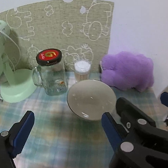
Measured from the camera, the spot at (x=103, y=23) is 30 centimetres away.
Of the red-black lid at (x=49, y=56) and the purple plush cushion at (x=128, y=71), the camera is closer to the red-black lid.
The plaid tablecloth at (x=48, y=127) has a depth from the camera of 27 centimetres.
